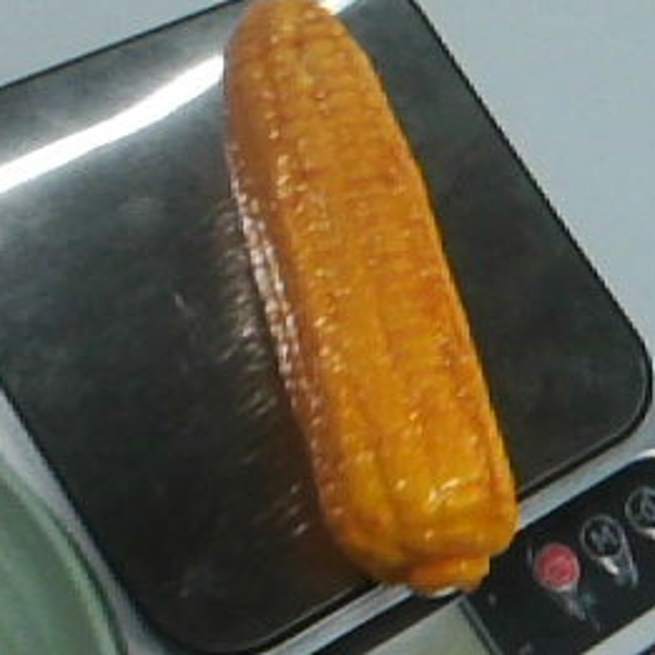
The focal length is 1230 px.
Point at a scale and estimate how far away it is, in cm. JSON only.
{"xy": [51, 222], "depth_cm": 27.4}
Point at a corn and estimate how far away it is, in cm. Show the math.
Position in the image: (385, 385)
Edge pixels: (270, 321), (447, 267)
Size in the image = √((447 − 270)² + (321 − 267)²) = 185 px
True size ≈ 3.9 cm
Depth = focal length × true size / size in the image = 1230 × 3.9 / 185 = 25.9 cm
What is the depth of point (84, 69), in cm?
28.7
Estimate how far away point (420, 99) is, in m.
0.307
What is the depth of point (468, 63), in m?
0.362
